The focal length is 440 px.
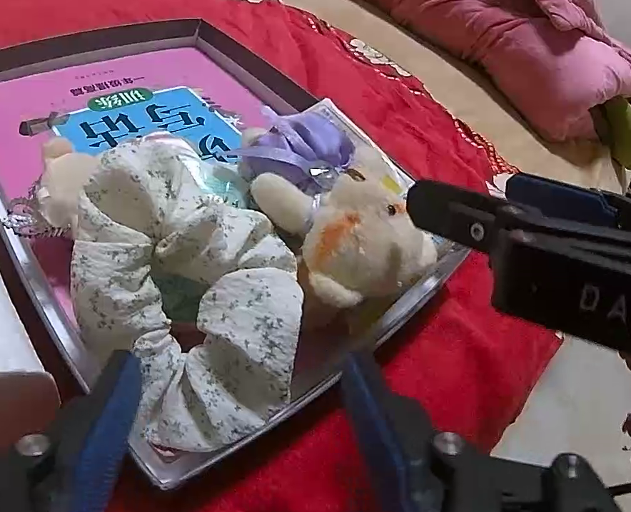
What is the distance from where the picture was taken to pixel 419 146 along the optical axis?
0.365 meters

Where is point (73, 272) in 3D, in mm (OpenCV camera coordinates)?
(-84, 6, 136)

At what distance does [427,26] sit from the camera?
0.601 meters

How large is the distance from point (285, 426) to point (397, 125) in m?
0.294

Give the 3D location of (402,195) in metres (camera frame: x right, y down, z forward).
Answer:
(0.044, -0.030, 0.214)

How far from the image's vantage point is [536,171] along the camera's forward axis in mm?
445

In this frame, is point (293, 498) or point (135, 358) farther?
point (293, 498)

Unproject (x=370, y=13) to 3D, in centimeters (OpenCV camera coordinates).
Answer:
(10.5, -40.0, 64.6)

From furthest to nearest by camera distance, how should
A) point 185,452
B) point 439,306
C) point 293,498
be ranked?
point 439,306 > point 293,498 > point 185,452

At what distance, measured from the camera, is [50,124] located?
23.8 cm

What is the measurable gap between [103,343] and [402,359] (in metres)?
0.144

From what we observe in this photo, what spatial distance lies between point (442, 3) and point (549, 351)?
503 mm

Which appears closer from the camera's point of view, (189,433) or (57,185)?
(189,433)

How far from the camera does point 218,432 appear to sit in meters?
0.141

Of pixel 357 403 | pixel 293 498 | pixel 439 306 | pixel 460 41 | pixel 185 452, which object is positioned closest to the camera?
pixel 357 403

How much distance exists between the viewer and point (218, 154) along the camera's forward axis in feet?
0.894

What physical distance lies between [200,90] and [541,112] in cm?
44.4

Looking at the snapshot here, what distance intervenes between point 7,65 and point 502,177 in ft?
1.444

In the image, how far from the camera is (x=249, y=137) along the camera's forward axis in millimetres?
210

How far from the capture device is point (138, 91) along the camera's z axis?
0.956ft

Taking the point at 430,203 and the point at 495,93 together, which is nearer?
the point at 430,203

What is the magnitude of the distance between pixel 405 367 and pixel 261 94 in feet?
0.783

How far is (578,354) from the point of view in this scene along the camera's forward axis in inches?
41.09
